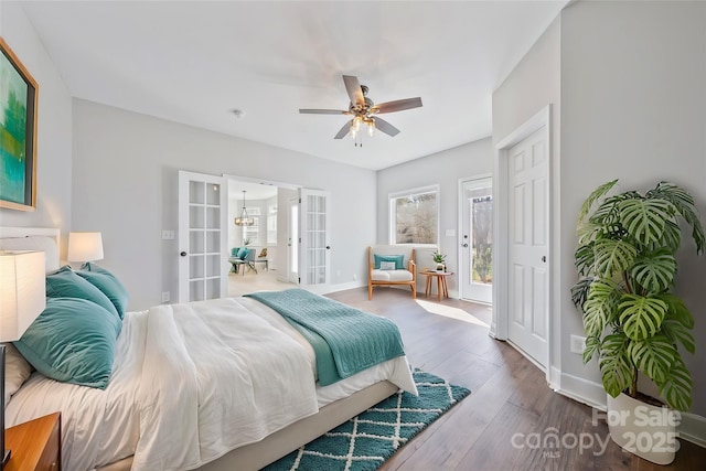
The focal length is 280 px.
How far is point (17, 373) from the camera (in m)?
1.087
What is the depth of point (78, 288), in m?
1.489
